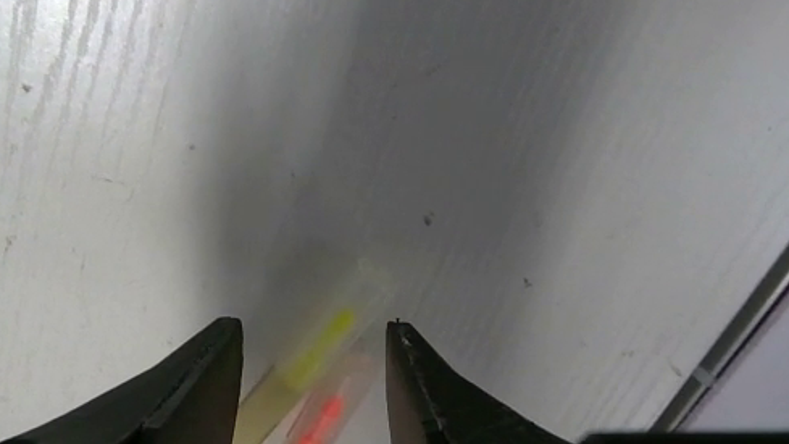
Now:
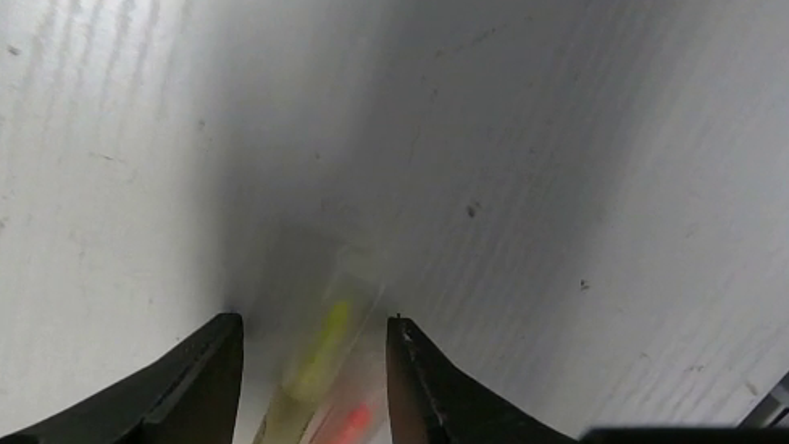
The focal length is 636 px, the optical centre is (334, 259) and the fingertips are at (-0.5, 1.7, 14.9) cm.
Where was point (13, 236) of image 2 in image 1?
[20, 252]
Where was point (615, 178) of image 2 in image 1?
[548, 188]
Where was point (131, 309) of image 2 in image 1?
[127, 317]
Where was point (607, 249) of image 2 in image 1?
[545, 250]
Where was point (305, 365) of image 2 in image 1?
[288, 362]
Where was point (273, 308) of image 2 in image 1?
[259, 311]
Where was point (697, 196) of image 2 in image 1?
[618, 202]
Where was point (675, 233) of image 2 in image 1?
[601, 234]
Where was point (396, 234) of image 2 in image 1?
[364, 242]
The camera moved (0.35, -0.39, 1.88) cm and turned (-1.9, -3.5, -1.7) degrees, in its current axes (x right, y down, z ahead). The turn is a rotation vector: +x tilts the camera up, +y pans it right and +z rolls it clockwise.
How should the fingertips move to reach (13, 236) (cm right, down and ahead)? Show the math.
Match in image 1: (20, 252)
Lens distortion: small
Without the rotation = (20, 252) rotated by (1.9, 3.5, 1.7) degrees = (67, 223)
Disparity in x = 67 − 13 = 54 px
Pixels from centre = 67 − 334 = -267 px
Depth = (focal length × move right − pixels from centre × move ahead) / disparity = (636 × 0.35 − (-267) × 1.88) / 54 = (222.6 − (-501.96)) / 54 = 724.56 / 54 = 13.4 cm
Right of the camera = (x − centre x) × depth / focal length = (13 − 334) × 13.4 / 636 = -6.8 cm
Down from the camera = (y − centre y) × depth / focal length = (236 − 259) × 13.4 / 636 = -0.5 cm
From the fingertips = (right, down, depth) − fingertips = (-6.8, -0.5, 13.4) − (-0.5, 1.7, 14.9) = (-6.3, -2.2, -1.5) cm
Would closing now pinch that exact spot? no
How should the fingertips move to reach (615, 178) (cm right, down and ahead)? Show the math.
Match in image 1: (548, 188)
Lens distortion: small, but the point shifts too little to triangulate reliably
Estimated depth ≈ 13.3 cm
Right of the camera = (x − centre x) × depth / focal length = (615 − 334) × 13.3 / 636 = 5.9 cm
Down from the camera = (y − centre y) × depth / focal length = (178 − 259) × 13.3 / 636 = -1.7 cm
From the fingertips = (right, down, depth) − fingertips = (5.9, -1.7, 13.3) − (-0.5, 1.7, 14.9) = (6.4, -3.4, -1.6) cm
Would closing now pinch that exact spot? no
